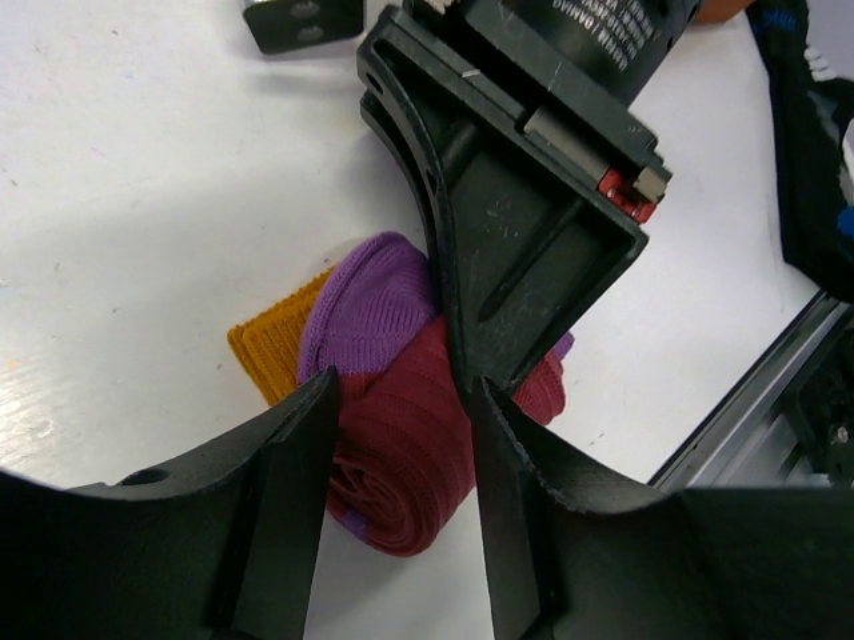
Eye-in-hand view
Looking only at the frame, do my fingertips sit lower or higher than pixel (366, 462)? higher
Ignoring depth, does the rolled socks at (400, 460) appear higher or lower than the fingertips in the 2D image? lower
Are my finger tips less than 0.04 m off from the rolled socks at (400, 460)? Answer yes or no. yes
